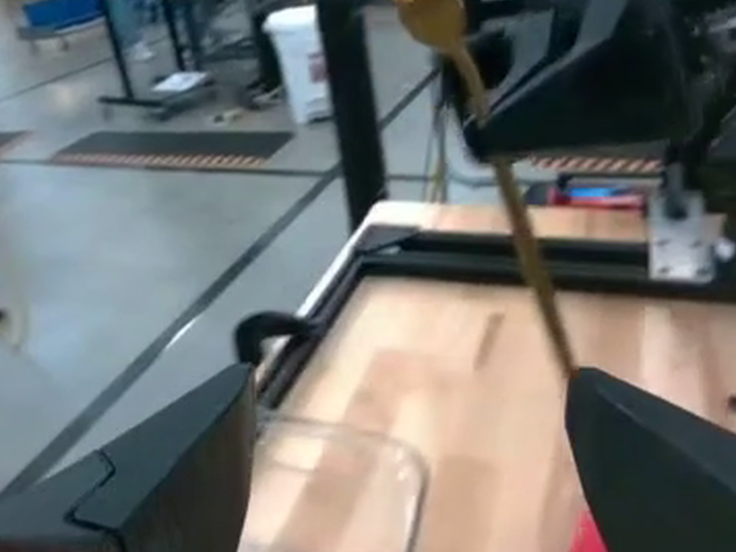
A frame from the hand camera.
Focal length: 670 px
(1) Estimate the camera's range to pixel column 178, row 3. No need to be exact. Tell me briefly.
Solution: Somewhere near 4.7 m.
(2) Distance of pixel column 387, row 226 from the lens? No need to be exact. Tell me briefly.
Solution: Close to 0.8 m.
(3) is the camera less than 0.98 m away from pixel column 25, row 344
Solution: No
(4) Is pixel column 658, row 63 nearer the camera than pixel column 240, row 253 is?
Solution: Yes
